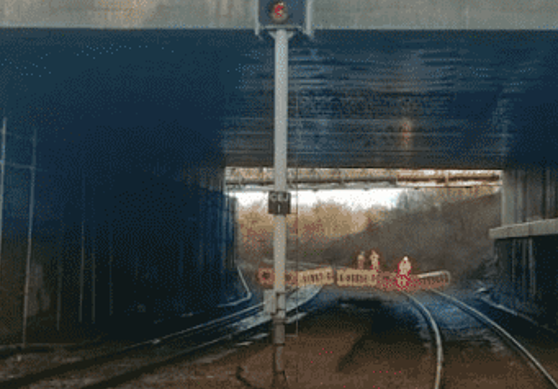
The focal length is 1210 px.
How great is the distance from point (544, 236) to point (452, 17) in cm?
1767

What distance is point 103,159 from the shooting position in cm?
2773

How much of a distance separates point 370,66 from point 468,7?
3786 mm

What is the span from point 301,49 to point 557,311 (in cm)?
1419

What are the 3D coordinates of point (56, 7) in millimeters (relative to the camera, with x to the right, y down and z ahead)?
(-3292, -2772, 17678)

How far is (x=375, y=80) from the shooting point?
75.1 feet

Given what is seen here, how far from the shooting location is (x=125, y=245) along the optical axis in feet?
99.5

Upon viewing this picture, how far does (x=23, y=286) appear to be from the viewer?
2182cm

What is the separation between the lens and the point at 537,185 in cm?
3721

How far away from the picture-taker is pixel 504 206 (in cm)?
4792

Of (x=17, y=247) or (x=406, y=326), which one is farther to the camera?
(x=406, y=326)

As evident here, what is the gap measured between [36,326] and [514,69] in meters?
9.95

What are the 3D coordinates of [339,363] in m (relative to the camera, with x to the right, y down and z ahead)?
(1.00, 2.80, 20.12)

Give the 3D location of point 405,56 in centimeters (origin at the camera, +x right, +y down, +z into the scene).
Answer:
(208, -229, 1990)

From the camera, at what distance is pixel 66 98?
919 inches

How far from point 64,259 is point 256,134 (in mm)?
10045

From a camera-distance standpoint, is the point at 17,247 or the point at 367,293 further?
the point at 367,293

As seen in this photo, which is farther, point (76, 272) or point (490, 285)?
point (490, 285)

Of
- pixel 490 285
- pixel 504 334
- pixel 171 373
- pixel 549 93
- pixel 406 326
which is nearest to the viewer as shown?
pixel 171 373

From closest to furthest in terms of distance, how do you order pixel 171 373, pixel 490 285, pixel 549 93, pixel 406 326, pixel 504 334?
pixel 171 373
pixel 549 93
pixel 504 334
pixel 406 326
pixel 490 285

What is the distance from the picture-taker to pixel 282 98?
569 inches

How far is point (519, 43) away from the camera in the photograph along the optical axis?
60.5ft

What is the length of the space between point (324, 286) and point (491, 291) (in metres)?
13.6
